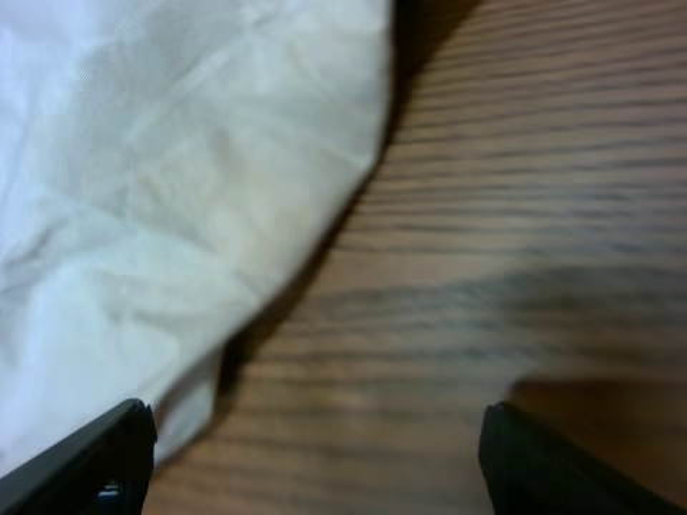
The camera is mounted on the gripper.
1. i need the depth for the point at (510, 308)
12.4 centimeters.
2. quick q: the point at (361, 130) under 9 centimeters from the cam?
No.
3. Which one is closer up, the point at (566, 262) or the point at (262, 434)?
The point at (566, 262).
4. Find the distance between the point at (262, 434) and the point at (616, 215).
11.8 centimeters.
